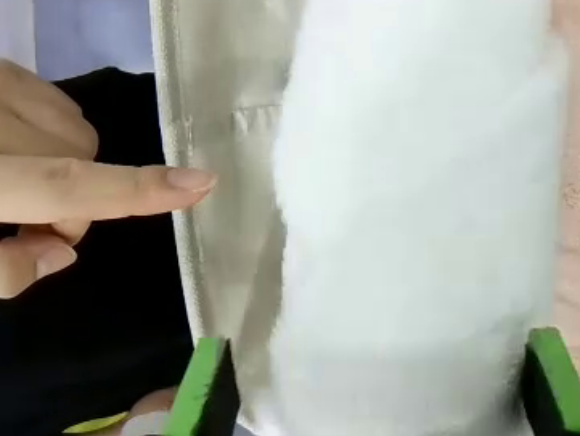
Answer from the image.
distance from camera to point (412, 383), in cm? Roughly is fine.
It's roughly 14 centimetres from the lens.
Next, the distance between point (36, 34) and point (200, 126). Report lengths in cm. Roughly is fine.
Roughly 246 centimetres.
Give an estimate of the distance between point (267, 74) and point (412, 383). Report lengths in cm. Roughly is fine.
My estimate is 21 centimetres.
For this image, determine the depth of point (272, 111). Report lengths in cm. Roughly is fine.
Its depth is about 31 centimetres.
